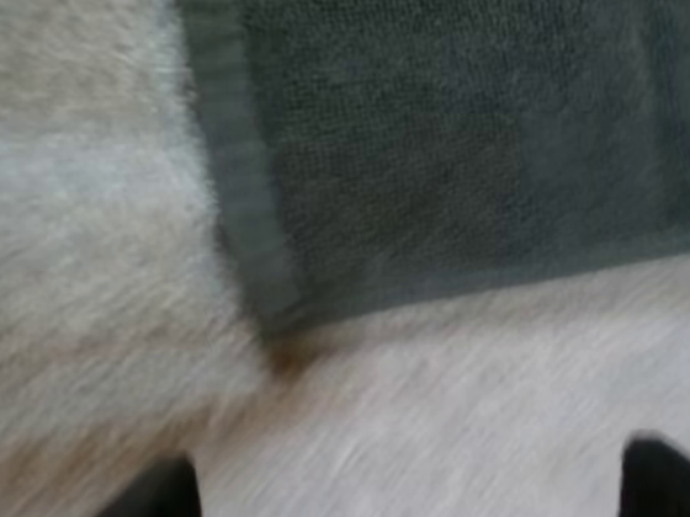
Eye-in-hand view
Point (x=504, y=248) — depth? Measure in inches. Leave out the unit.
7.9
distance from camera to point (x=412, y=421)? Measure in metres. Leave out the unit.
0.194
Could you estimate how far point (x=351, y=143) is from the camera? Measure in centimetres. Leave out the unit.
17.9
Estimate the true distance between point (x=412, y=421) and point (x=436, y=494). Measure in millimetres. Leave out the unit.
23
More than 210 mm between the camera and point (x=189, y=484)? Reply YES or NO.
NO.
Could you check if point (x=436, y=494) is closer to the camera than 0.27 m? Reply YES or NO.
YES.
